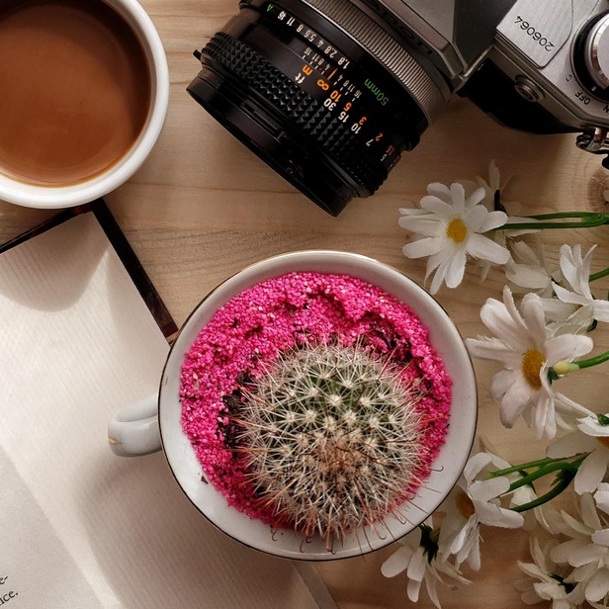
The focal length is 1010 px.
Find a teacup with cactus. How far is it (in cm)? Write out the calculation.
Pixel: (313, 405)
Endpoints: (114, 437), (474, 380)
Apparent span = sqrt((474 - 114)^2 + (437 - 380)^2) = 364 px
Real span ≈ 11.3 cm
Distance from the camera = focal length * real span / apparent span = 1010 * 11.3 / 364 = 31.4 cm
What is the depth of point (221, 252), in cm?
38.5
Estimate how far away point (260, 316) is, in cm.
31.4
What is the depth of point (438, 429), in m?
0.314
